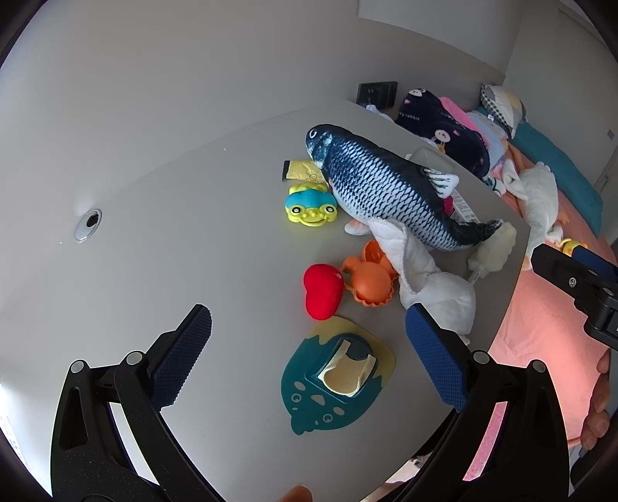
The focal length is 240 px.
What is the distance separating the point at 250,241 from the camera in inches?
9.59

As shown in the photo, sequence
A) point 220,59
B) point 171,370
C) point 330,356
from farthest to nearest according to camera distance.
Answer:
point 220,59 > point 330,356 > point 171,370

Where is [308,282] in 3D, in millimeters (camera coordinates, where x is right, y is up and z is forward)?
(-1, -29, 187)

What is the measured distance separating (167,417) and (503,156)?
4.246 ft

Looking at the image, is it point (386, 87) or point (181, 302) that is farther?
point (386, 87)

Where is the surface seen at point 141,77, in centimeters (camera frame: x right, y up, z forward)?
(-23.0, 23.0, 20.1)

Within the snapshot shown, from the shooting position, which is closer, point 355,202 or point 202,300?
point 202,300

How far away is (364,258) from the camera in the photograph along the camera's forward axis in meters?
0.22

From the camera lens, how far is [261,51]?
11.41 inches

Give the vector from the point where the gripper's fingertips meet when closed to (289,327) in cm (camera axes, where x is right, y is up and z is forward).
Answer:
(-1.7, -3.5, 6.6)

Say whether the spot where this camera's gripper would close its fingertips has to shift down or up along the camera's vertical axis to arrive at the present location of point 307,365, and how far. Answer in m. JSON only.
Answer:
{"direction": "down", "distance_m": 0.063}

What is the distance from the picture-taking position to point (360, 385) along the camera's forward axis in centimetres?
13.0

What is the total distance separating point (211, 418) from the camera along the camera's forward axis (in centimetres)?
14.4

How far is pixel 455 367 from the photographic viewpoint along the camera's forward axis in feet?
0.20

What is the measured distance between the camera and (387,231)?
0.607ft

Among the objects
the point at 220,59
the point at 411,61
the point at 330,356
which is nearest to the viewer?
the point at 330,356

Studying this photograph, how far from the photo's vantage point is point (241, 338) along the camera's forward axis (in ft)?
0.61

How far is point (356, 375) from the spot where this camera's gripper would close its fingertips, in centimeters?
5.8

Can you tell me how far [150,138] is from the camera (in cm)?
27.6

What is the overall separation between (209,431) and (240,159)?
33.5 cm

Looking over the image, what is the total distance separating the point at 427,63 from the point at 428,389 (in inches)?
35.48

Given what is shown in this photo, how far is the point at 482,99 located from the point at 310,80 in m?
1.58

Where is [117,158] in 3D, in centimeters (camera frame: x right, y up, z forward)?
(-29.0, 13.2, 25.5)

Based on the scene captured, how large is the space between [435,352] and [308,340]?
0.13 m

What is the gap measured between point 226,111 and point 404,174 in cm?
31.2

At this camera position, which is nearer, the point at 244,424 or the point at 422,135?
the point at 244,424

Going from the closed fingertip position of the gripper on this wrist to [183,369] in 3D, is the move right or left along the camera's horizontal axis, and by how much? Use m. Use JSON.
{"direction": "left", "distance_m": 0.049}
